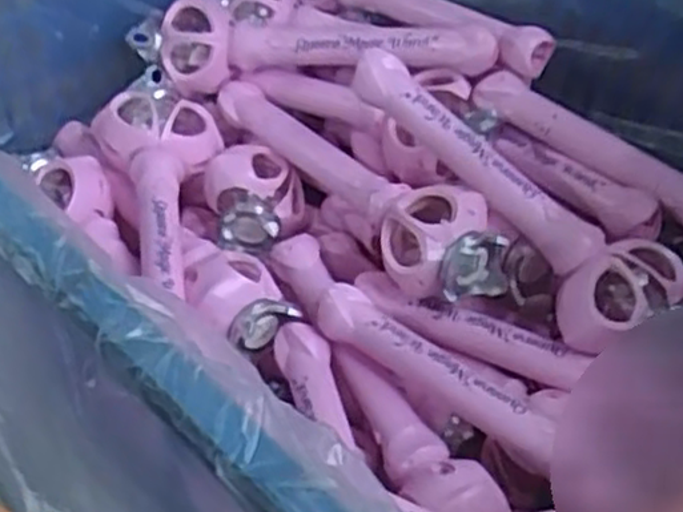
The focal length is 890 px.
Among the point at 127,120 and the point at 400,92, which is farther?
the point at 127,120

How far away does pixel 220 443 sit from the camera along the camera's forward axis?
16.53 inches

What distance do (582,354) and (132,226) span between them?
42.9 centimetres

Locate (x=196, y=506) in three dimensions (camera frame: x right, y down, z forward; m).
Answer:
(-0.082, 0.141, 0.492)

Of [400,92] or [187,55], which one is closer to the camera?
[400,92]

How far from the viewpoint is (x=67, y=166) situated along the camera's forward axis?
2.705ft

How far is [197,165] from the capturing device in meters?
0.871

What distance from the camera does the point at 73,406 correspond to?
1.644 feet

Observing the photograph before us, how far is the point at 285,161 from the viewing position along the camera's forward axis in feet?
2.849

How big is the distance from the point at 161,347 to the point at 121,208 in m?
0.428

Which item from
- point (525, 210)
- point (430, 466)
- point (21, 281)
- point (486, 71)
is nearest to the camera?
point (21, 281)

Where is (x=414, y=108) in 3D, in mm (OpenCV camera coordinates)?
(62, -126, 767)

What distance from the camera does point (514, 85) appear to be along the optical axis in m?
0.880

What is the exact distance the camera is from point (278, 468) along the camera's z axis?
40.9cm

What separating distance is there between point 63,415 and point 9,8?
0.468 m

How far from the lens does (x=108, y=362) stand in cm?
47.3

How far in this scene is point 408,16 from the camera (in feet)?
2.984

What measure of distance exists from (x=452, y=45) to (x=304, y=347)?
32.3 centimetres

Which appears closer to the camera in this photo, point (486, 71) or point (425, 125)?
point (425, 125)

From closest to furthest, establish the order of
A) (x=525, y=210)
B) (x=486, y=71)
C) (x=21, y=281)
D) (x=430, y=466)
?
(x=21, y=281) < (x=430, y=466) < (x=525, y=210) < (x=486, y=71)

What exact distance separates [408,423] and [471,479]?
84 mm

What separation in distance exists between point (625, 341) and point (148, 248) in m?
0.414

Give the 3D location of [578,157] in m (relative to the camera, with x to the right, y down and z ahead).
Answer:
(0.224, -0.093, 0.849)
